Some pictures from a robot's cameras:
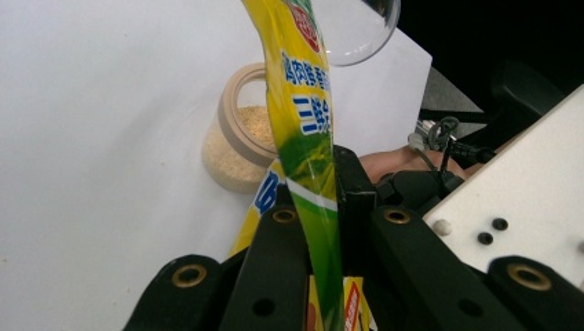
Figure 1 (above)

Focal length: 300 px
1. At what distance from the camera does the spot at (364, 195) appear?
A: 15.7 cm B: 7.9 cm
B
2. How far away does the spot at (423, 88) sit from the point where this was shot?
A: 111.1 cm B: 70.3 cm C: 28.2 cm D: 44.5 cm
D
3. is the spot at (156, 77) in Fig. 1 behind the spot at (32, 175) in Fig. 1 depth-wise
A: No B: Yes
B
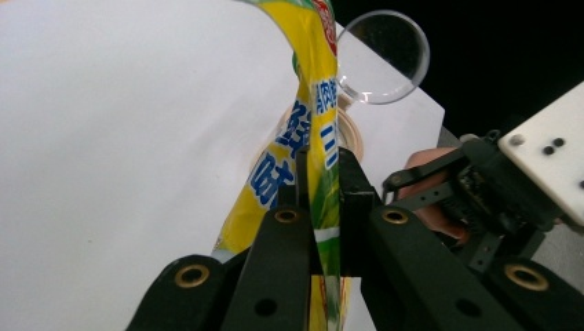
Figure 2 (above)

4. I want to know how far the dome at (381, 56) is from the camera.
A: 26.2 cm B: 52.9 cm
A
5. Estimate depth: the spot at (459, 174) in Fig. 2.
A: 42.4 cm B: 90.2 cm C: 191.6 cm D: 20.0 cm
D
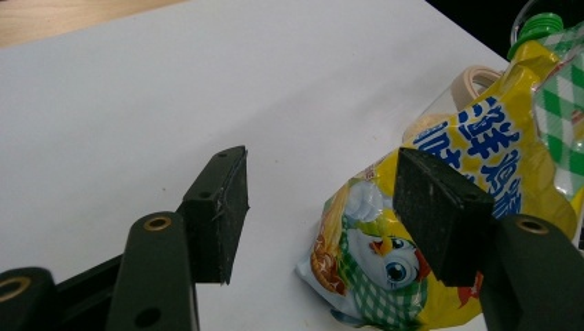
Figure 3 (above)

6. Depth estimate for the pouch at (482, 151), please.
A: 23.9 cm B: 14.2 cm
B
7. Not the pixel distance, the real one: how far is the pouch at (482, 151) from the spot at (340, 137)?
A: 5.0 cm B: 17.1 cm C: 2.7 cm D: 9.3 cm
B
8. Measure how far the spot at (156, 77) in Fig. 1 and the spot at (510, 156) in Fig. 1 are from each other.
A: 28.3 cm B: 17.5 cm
A
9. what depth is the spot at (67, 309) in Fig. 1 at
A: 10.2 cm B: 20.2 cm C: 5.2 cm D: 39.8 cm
B
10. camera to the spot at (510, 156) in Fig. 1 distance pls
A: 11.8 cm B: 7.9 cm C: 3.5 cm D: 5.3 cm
A
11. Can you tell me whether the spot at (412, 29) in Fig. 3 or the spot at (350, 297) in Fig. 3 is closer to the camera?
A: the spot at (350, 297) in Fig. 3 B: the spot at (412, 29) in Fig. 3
A
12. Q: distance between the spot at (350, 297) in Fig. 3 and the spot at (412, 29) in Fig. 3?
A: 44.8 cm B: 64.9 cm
A
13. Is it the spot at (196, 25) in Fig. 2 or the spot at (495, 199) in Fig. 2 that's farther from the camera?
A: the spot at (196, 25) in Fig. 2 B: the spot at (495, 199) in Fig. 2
A
